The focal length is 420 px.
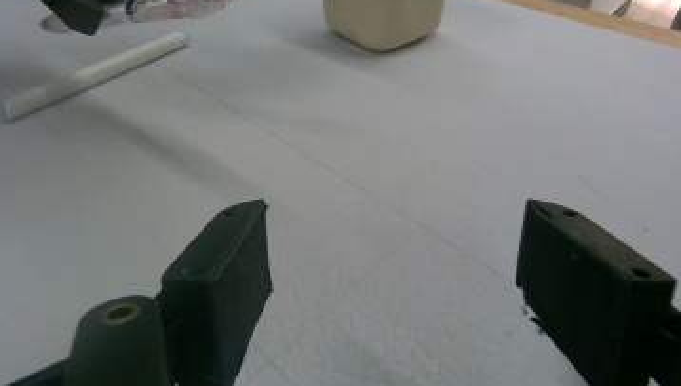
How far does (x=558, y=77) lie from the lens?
0.296 m

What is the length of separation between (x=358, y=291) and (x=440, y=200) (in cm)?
6.8

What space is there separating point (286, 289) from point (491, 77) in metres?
0.221

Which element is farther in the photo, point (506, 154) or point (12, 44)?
point (12, 44)

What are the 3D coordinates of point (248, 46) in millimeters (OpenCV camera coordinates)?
(-75, -120, 346)

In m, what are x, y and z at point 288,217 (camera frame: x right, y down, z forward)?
(-0.026, 0.012, 0.205)

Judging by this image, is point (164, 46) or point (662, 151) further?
point (164, 46)

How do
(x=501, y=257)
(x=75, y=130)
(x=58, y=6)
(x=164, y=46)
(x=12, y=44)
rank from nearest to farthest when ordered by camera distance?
(x=501, y=257) < (x=58, y=6) < (x=75, y=130) < (x=164, y=46) < (x=12, y=44)

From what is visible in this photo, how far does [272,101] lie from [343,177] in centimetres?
9.2

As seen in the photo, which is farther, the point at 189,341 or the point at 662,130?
the point at 662,130

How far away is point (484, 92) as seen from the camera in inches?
11.16

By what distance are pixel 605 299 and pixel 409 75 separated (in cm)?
25.7

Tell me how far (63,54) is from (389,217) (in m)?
0.312

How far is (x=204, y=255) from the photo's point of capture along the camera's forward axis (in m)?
0.075

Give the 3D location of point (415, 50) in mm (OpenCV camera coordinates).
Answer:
(60, -114, 332)

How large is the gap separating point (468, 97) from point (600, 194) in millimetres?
107

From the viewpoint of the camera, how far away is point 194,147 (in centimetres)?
24.8

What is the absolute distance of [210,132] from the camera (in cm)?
26.0

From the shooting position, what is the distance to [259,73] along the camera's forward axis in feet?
1.028

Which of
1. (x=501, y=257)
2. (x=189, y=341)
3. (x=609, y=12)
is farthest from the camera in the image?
(x=609, y=12)

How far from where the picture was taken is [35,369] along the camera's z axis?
0.505ft

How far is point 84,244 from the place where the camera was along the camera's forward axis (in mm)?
197

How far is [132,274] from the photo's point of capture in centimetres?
18.3
